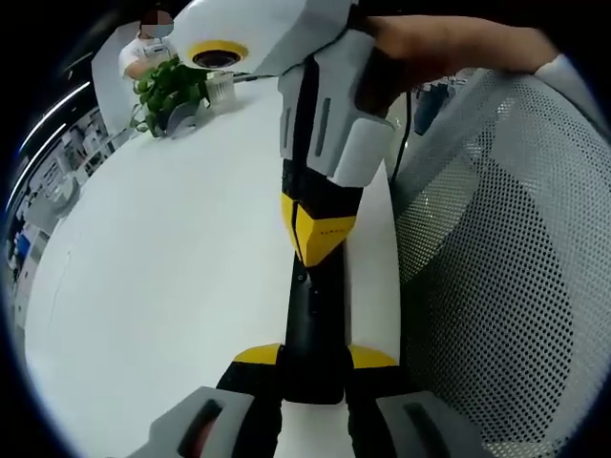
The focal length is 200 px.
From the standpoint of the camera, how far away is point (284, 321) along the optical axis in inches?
5.15

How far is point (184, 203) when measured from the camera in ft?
0.654

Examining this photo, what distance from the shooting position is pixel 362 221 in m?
0.180

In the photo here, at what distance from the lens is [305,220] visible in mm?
105

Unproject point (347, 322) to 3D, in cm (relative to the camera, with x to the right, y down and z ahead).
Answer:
(2.3, 5.8, 13.2)

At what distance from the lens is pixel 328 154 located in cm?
6.8

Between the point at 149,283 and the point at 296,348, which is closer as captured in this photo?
the point at 296,348

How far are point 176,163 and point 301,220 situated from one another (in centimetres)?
28.7

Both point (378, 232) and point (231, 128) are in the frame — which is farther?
point (231, 128)

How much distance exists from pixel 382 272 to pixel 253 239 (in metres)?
0.111

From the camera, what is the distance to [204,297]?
13.9 centimetres

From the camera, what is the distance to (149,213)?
7.71 inches

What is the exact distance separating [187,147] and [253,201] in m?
0.229

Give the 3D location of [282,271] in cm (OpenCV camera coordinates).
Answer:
(-2.5, 2.4, 15.2)

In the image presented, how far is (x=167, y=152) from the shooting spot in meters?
0.287

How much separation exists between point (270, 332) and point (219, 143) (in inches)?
11.62

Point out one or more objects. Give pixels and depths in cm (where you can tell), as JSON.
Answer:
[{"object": "remote", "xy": [314, 329], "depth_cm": 12.2}, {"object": "table", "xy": [172, 276], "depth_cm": 14.9}, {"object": "mesh chair", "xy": [496, 287]}]

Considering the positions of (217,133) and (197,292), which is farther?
(217,133)
